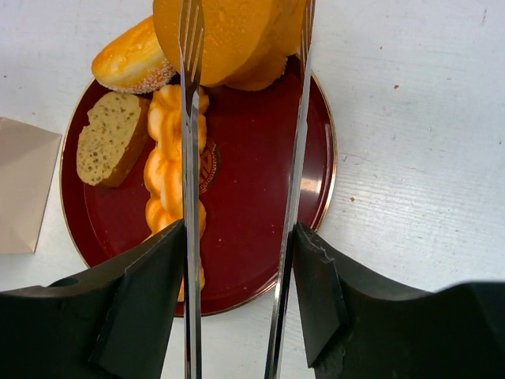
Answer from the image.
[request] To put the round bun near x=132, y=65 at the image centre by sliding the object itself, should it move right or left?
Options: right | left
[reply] right
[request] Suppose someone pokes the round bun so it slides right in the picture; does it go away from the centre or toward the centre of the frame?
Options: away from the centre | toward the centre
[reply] toward the centre
